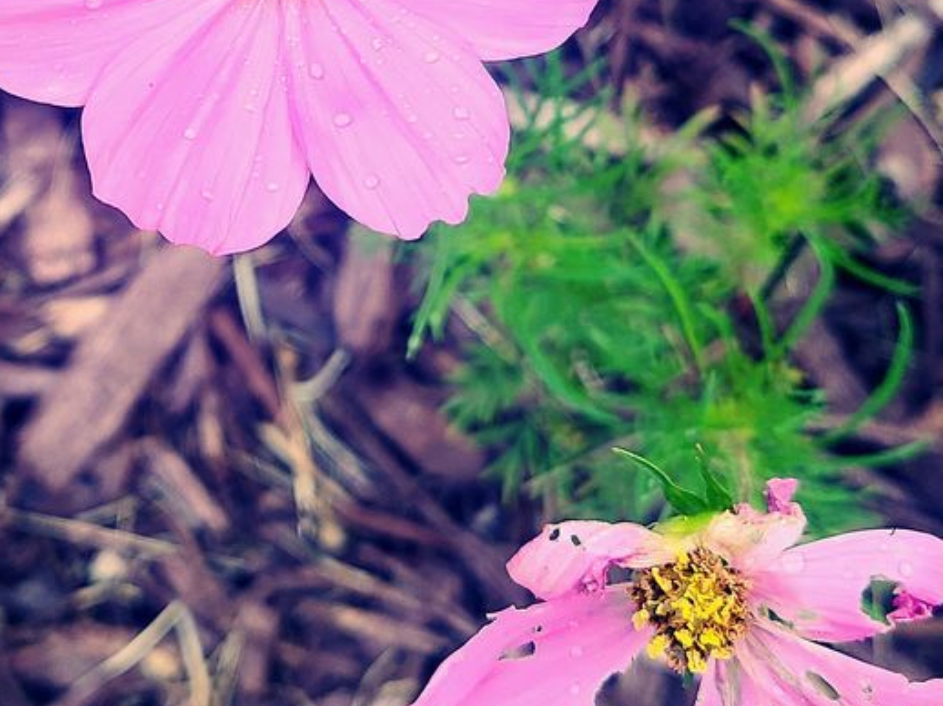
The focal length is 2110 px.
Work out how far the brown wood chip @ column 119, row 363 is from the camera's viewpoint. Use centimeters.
27.4 centimeters.
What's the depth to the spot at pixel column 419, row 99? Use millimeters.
195 millimeters.
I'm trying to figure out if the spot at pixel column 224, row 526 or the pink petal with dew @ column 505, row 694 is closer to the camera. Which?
The pink petal with dew @ column 505, row 694.
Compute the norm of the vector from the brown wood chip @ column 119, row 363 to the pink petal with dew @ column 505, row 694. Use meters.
0.093 meters.
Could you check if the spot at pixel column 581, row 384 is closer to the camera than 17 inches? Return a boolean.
True
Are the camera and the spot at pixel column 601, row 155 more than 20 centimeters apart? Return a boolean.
True
